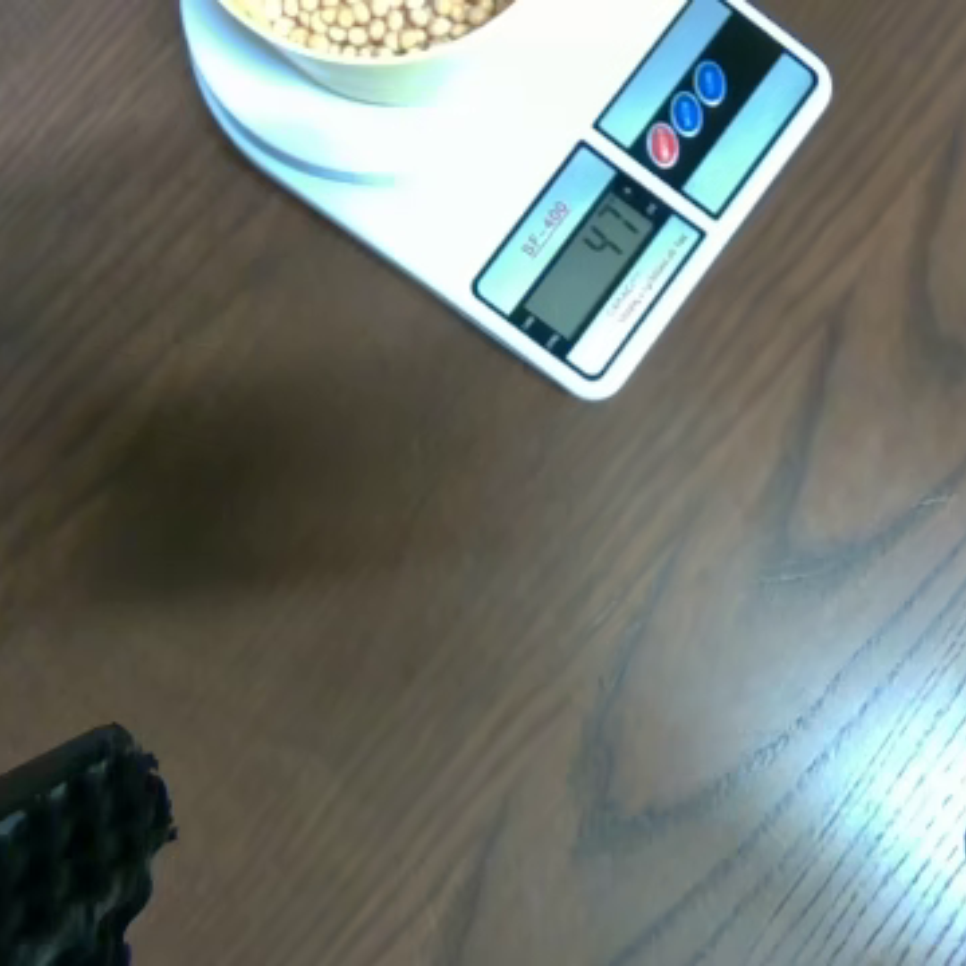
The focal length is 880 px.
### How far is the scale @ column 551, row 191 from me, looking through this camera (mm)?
Depth: 306 millimetres.

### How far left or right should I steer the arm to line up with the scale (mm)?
It comes to 8 millimetres to the left.

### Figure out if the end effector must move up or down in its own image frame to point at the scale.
It's up.

